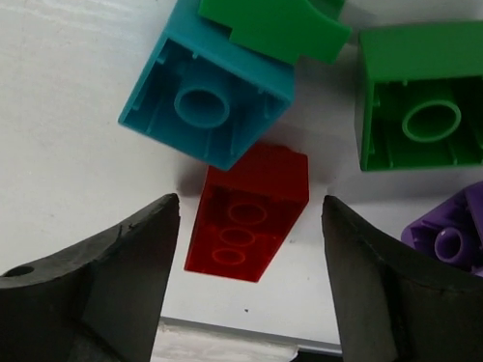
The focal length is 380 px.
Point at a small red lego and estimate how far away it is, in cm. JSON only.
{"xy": [251, 205], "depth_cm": 12.2}
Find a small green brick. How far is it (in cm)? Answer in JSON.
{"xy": [442, 81], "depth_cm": 8.6}
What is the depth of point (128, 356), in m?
0.091
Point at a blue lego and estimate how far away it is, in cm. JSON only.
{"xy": [211, 105], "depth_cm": 9.5}
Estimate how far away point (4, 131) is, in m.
0.132
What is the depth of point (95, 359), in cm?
7.6
